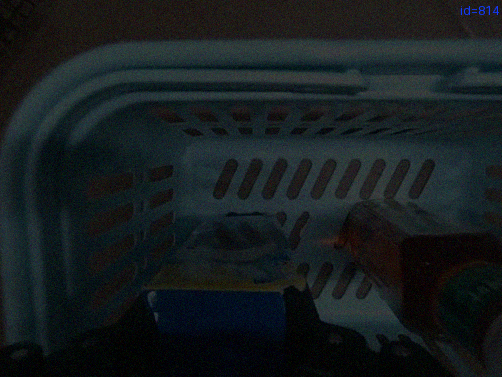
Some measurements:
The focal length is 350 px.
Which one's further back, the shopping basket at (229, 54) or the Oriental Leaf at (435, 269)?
The Oriental Leaf
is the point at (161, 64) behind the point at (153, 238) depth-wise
No
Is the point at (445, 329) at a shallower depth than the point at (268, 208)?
Yes
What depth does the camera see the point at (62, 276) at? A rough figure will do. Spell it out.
One hundred fifty-one millimetres
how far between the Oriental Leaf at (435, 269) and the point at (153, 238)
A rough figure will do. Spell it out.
One hundred eighty millimetres
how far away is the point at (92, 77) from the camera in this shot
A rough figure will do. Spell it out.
One hundred twenty-eight millimetres
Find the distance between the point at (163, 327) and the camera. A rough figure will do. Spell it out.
One hundred nineteen millimetres
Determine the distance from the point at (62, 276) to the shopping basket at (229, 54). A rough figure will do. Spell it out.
One hundred eighteen millimetres
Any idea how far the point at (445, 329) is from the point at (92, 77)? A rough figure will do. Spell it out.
One hundred ninety-three millimetres
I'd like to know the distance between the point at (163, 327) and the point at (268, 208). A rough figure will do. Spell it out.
Two hundred millimetres
